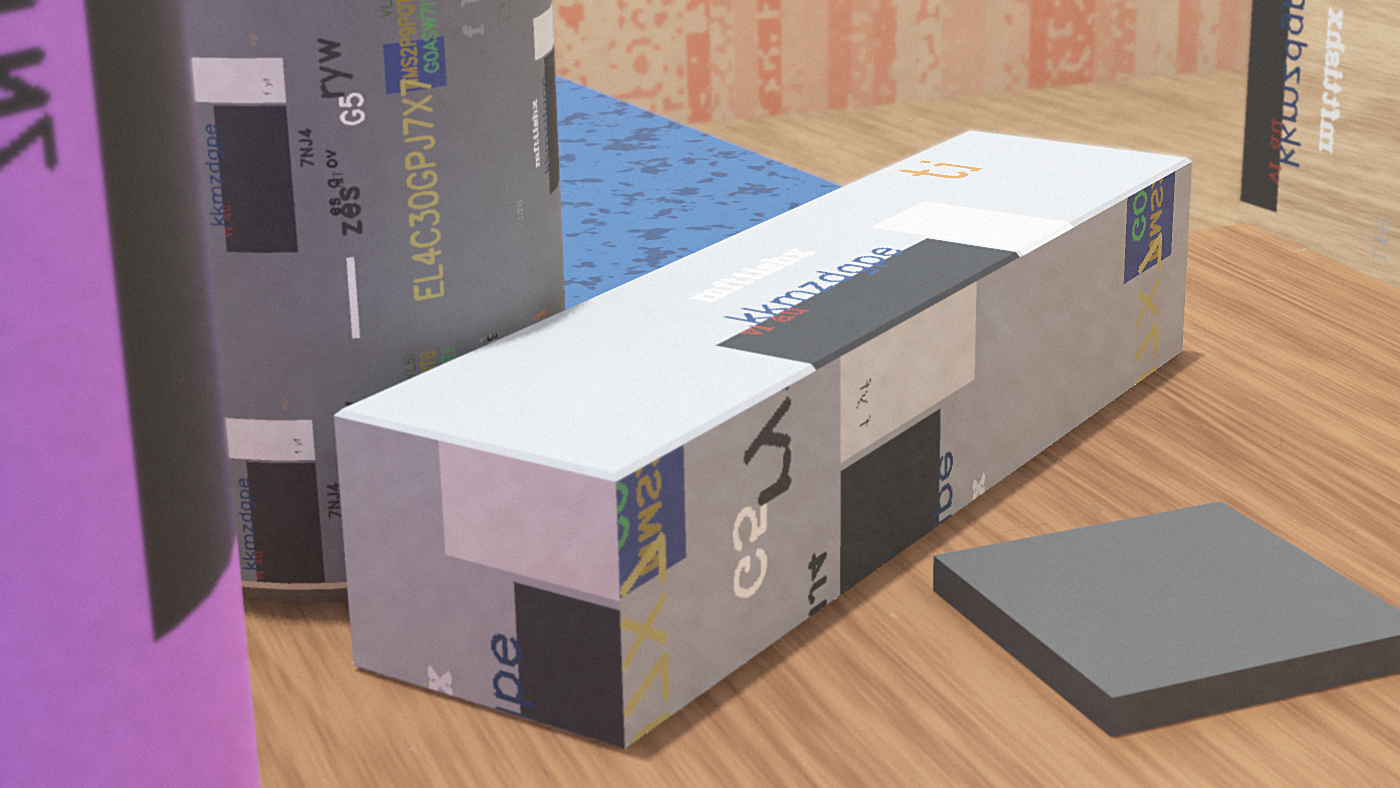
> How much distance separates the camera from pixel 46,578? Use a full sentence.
Pixel 46,578 appears at a camera distance of 18.4 cm.
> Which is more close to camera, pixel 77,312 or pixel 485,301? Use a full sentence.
Pixel 77,312 and pixel 485,301 differ in depth, and the closer of them is pixel 77,312.
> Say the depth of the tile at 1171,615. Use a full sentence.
From the viewpoint of this photo, the tile at 1171,615 is 33.1 cm away.
